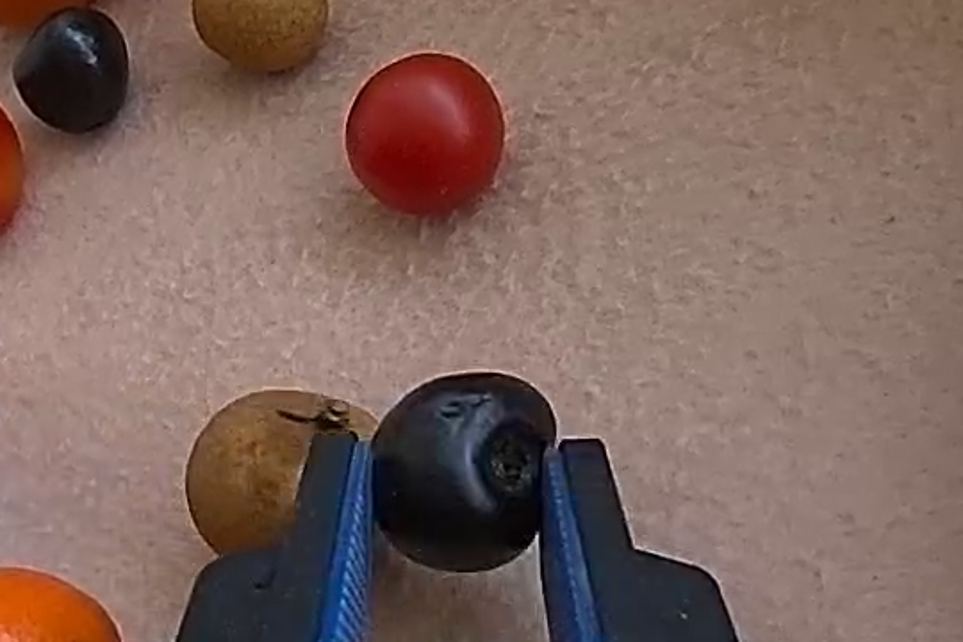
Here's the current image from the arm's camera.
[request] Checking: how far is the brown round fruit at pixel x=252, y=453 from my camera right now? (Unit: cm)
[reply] The brown round fruit at pixel x=252, y=453 sits about 13.9 cm away.
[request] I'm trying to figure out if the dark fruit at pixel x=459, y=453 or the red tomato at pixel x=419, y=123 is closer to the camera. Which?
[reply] Should be the dark fruit.
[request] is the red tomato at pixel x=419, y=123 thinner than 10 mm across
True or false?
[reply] False.
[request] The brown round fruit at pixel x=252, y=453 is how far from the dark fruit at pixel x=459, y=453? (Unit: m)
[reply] About 0.034 m apart.
